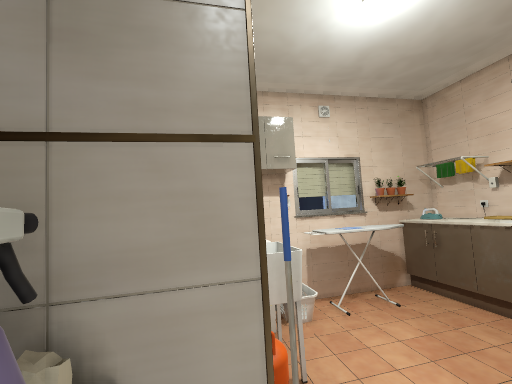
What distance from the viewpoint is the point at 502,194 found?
2846mm

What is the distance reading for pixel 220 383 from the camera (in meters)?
0.340

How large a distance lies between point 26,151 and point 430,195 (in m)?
4.416

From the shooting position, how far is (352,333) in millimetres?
2259

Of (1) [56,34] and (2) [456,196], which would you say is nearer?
(1) [56,34]

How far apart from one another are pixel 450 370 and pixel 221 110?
230.9 cm

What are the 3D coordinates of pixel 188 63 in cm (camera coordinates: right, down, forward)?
(-9.9, -18.8, 36.8)

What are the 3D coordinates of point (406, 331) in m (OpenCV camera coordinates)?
(1.337, 1.240, 2.238)

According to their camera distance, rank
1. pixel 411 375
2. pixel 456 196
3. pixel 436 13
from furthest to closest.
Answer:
pixel 456 196 → pixel 436 13 → pixel 411 375

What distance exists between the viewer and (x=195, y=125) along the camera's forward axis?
1.191ft

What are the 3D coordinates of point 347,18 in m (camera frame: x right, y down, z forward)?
(0.750, -1.421, 2.063)

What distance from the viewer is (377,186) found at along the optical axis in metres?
3.396

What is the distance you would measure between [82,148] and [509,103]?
395.6 cm

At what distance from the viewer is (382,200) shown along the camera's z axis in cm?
349.7

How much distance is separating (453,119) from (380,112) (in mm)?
897

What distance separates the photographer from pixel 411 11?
79.86 inches

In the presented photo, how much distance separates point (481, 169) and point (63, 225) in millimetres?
4043

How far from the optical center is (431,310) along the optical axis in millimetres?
2636

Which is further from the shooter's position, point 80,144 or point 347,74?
point 347,74

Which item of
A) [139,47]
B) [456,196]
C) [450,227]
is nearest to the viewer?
[139,47]

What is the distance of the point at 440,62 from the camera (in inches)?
110.43

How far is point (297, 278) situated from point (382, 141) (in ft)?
9.015

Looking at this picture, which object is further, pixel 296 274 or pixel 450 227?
pixel 450 227
